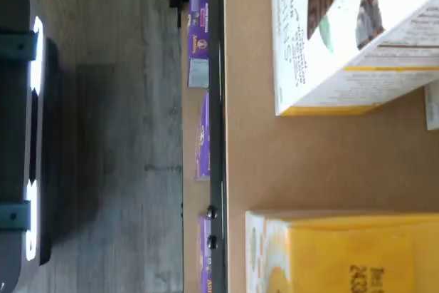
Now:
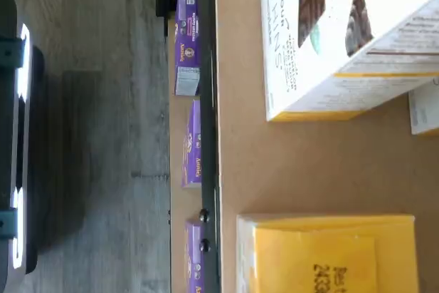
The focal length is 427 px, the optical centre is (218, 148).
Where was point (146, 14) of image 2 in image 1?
[159, 6]
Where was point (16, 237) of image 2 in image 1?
[29, 229]
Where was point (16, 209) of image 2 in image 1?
[29, 201]
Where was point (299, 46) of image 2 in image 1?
[309, 38]
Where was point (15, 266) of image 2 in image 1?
[28, 258]
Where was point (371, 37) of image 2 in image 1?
[382, 29]
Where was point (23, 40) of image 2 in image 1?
[36, 33]
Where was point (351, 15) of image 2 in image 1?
[362, 5]
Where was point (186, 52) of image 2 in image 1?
[198, 43]
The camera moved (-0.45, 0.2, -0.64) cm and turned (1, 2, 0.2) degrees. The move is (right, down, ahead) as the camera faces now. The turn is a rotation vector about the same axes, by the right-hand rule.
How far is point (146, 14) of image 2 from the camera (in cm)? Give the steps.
Same point in image 1: (159, 6)
Lens distortion: small
With the camera's turn undone = (159, 6) rotated by (-1, -2, -0.2) degrees = (144, 14)
Parallax in x = 144 - 146 = -2 px, too small to triangulate
Depth ≈ 102.8 cm
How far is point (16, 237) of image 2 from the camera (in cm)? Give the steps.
Same point in image 1: (29, 229)
Lens distortion: small
With the camera's turn undone = (29, 229) rotated by (-1, -2, -0.2) degrees = (10, 239)
Parallax in x = 10 - 16 = -6 px, too small to triangulate
Depth ≈ 57.9 cm
